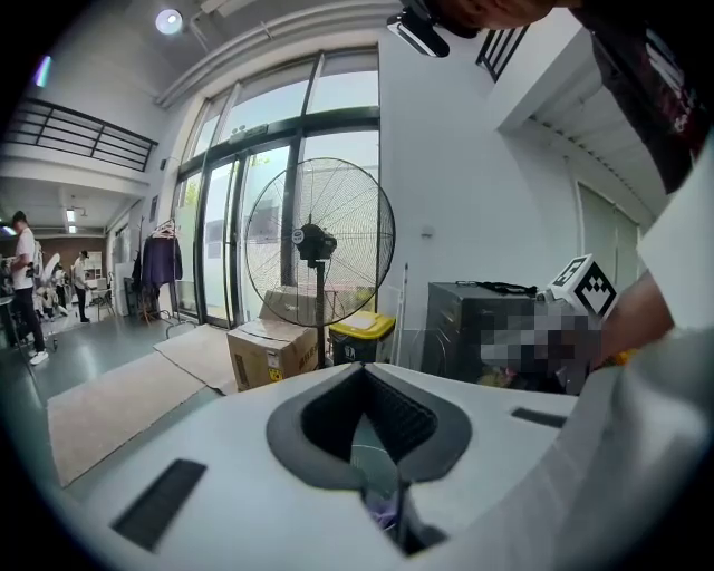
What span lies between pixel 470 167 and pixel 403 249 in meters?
0.94

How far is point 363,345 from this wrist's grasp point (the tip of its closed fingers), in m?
0.92

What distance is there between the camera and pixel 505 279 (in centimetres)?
118.0

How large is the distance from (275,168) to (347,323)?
75.30 inches

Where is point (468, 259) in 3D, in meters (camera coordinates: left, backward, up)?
(-0.866, -1.210, 0.183)

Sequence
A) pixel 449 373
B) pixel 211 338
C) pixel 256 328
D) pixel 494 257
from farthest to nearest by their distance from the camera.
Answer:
pixel 211 338 → pixel 494 257 → pixel 256 328 → pixel 449 373

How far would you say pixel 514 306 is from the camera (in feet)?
1.67

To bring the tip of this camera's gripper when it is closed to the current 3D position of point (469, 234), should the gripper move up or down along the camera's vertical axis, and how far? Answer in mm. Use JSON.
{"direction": "up", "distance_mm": 434}

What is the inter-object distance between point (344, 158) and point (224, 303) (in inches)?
90.44

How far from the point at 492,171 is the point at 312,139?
1894 mm

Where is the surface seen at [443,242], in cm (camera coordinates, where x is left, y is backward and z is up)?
(-65.4, -122.3, 31.1)

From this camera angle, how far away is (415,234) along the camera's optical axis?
1245 mm

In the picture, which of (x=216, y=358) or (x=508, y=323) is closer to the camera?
(x=508, y=323)

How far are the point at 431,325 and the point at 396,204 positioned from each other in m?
0.92

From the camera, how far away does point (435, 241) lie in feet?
4.04

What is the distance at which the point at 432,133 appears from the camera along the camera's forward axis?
43.57 inches

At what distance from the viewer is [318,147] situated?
156.6cm

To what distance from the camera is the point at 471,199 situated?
1146 millimetres

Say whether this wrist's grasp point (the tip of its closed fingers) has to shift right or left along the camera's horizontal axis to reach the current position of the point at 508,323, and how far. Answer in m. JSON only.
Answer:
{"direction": "right", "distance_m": 0.561}

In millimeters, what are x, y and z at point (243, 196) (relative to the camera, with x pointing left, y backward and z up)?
(1420, -1684, 1043)

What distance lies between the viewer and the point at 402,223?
1.25 m

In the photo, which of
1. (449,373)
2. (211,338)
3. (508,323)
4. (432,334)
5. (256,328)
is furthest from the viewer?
(211,338)

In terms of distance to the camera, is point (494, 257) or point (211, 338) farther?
point (211, 338)

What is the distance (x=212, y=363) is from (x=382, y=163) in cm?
231.0

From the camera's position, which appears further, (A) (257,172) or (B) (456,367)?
(A) (257,172)

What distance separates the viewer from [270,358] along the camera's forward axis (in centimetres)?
84.9

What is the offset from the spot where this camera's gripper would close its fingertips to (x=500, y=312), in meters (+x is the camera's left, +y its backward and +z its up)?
(-0.519, -0.410, -0.063)
